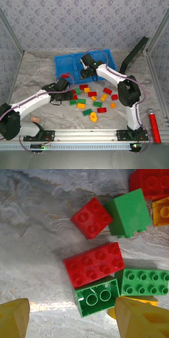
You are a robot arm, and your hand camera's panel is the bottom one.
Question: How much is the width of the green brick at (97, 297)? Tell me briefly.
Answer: About 33 mm, judging by the image.

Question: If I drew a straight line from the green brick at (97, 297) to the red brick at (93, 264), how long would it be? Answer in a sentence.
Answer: They're about 41 mm apart.

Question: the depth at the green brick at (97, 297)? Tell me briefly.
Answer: About 159 mm from the camera.

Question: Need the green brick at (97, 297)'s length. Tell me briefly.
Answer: Looks like 48 mm.

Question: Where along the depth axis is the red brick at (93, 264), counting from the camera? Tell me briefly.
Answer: Roughly 148 mm.

